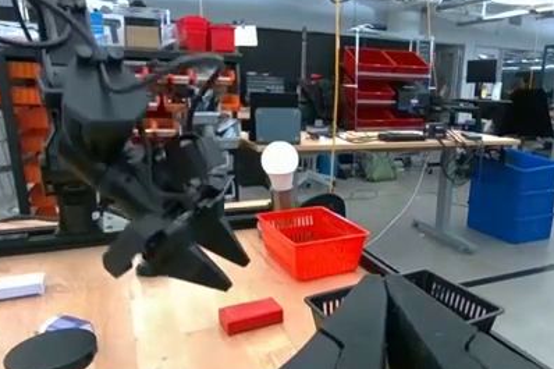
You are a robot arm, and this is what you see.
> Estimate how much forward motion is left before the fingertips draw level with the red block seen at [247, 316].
12.1 in
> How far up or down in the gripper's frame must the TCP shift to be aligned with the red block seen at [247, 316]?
Down by 8.1 in
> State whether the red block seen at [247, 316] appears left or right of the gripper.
Left
